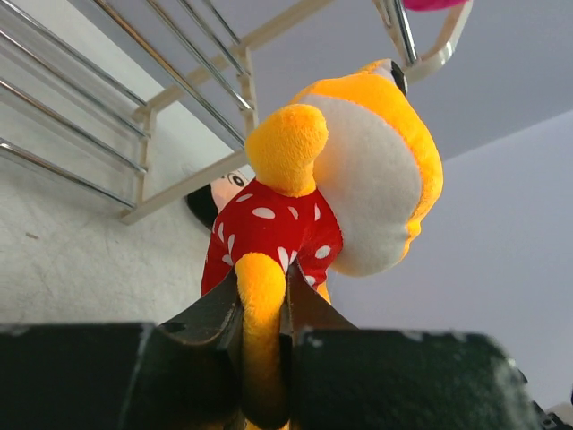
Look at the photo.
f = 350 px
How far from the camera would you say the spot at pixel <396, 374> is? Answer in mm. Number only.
31
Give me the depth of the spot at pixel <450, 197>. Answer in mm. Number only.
929
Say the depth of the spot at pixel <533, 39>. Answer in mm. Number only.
664
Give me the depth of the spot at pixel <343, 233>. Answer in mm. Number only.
160
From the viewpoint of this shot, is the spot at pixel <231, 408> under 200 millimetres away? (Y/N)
Y
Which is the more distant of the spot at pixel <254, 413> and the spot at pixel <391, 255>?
spot at pixel <391, 255>
